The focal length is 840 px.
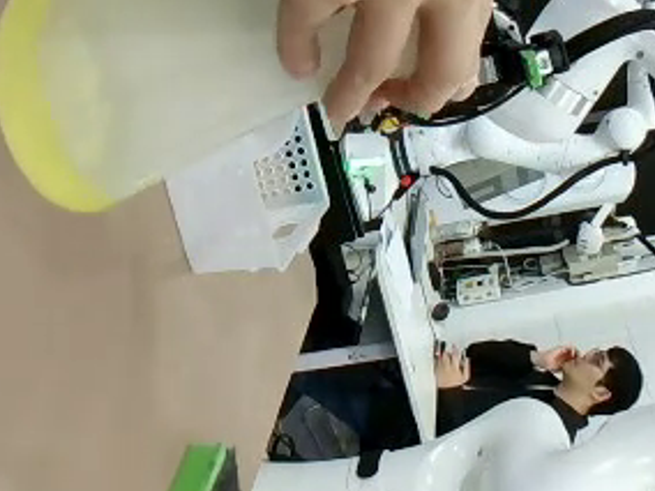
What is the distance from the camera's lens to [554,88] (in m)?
0.756

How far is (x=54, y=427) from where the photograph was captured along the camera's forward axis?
0.423 meters

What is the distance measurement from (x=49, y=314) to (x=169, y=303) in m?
0.160

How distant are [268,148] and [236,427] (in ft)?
0.751

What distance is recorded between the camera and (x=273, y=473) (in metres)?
0.943

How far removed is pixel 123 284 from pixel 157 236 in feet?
0.249

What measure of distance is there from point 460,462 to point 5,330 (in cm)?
61.4

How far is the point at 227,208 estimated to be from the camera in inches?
24.49

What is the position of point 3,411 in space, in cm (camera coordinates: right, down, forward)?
(-16.0, 8.0, 38.4)

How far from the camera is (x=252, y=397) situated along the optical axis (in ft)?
2.370

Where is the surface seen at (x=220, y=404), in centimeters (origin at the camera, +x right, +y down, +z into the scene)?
(-8.7, 12.5, 65.1)

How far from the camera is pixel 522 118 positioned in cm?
77.6

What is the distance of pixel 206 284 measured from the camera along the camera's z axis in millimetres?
675

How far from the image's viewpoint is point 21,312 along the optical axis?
1.376ft

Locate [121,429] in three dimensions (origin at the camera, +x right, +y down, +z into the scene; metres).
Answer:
(-0.128, 0.111, 0.493)

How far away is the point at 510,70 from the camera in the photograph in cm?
60.4

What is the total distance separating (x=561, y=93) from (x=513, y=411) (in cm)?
38.1
